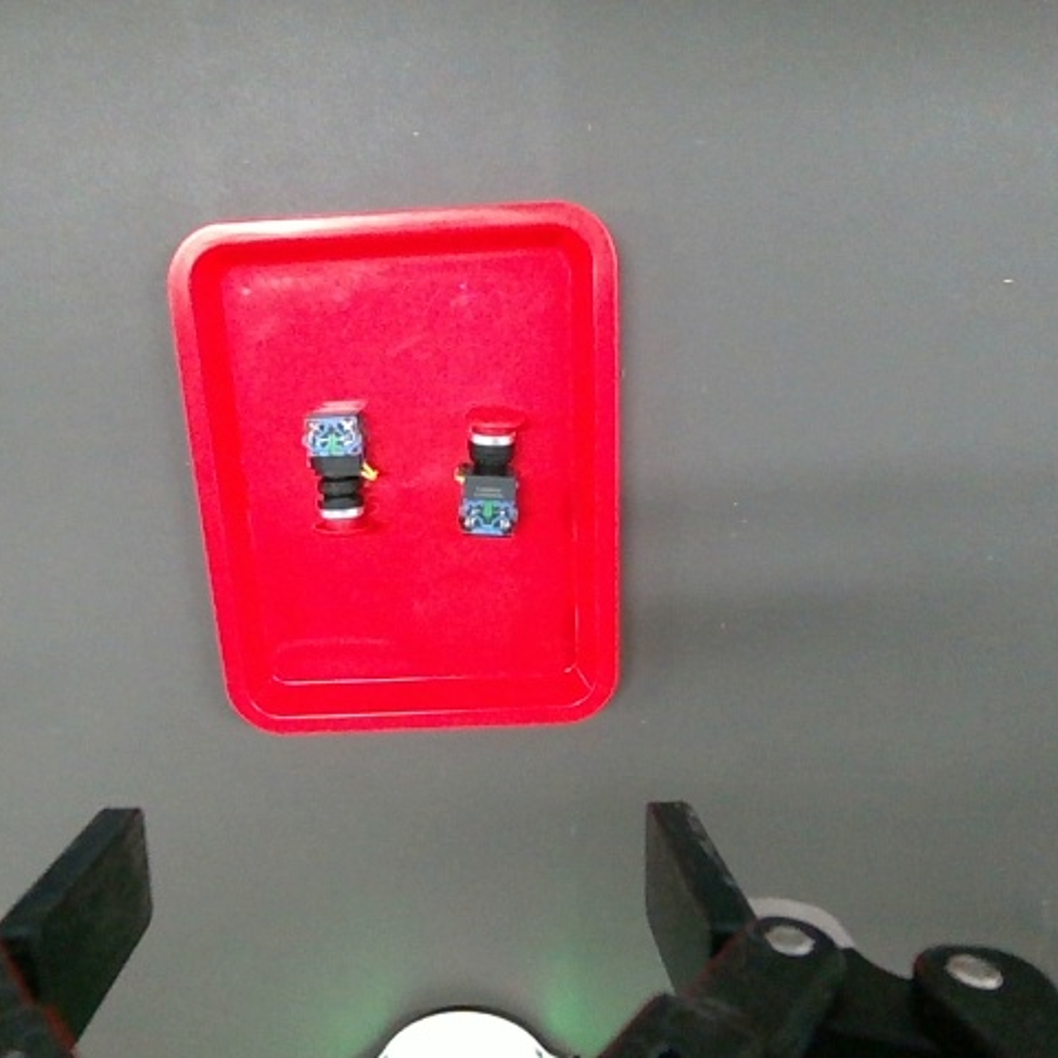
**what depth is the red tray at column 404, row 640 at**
59.6 cm

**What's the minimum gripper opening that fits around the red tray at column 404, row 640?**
26.7 cm

